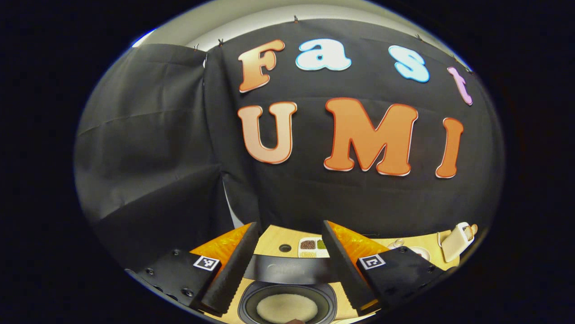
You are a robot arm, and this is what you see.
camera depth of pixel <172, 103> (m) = 0.528
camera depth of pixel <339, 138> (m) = 0.524
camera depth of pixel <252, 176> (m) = 0.852
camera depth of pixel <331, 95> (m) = 0.484
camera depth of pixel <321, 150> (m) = 0.574
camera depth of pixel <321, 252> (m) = 0.492
